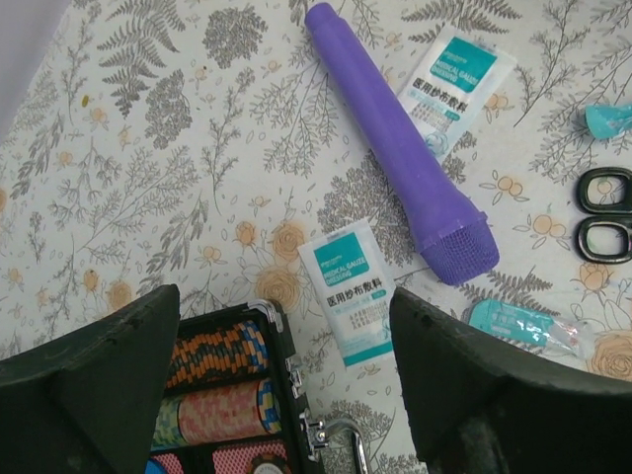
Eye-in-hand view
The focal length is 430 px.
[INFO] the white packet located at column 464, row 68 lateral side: right
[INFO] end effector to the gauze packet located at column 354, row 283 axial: 10.1 cm
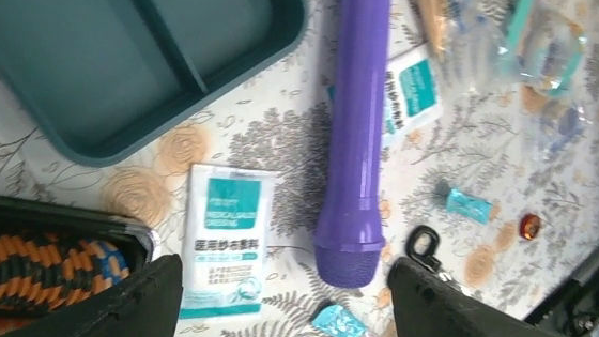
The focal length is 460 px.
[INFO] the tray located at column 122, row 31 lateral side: left
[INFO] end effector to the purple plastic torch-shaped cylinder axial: 9.2 cm
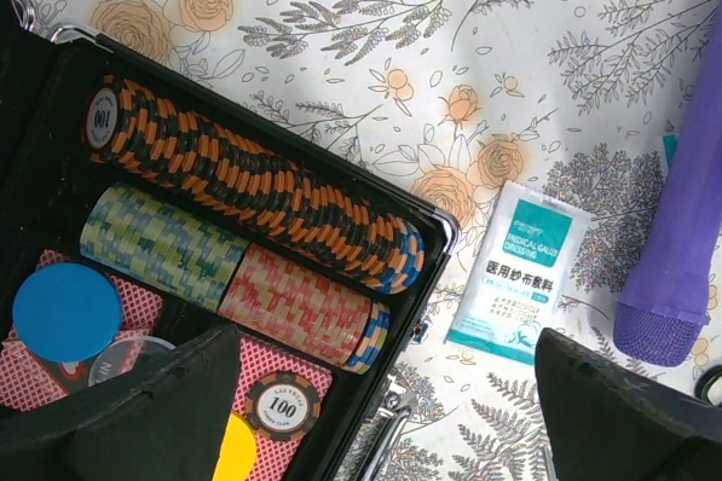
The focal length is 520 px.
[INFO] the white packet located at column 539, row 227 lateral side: right
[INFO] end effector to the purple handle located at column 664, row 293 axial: 9.0 cm
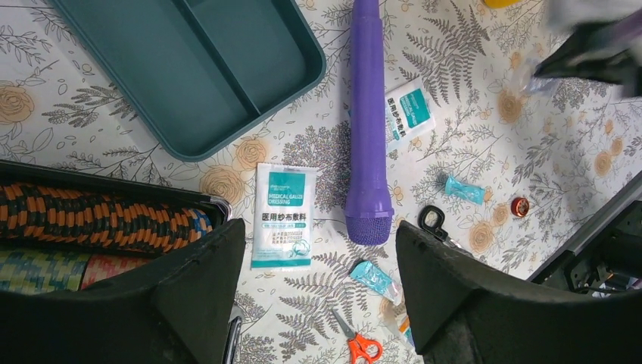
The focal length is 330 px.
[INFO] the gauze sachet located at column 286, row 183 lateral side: left
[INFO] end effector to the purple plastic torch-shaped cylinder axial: 9.8 cm
